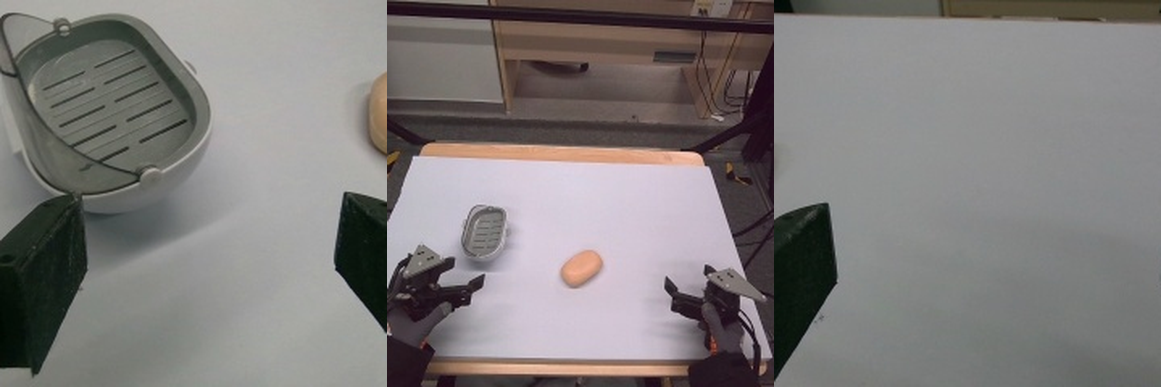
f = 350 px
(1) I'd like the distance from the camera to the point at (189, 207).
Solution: 193 mm
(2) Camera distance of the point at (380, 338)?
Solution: 166 mm
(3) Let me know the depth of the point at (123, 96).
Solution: 186 mm
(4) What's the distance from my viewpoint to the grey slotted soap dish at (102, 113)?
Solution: 181 mm
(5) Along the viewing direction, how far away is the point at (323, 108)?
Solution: 266 mm
